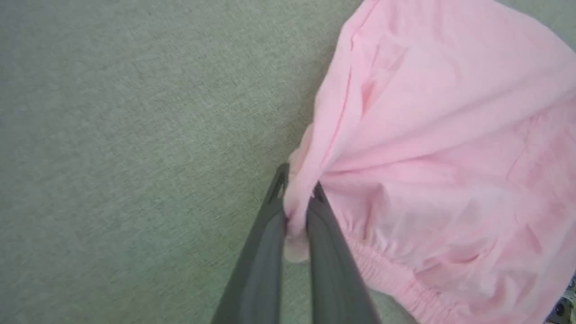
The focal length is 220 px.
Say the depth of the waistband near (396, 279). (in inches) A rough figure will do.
5 inches

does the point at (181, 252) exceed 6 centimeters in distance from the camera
yes

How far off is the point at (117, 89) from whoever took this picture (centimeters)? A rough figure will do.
12 centimeters

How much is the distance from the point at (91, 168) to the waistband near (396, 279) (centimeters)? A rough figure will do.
18 centimeters

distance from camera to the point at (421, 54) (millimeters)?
154 millimeters

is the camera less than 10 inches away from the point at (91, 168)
yes

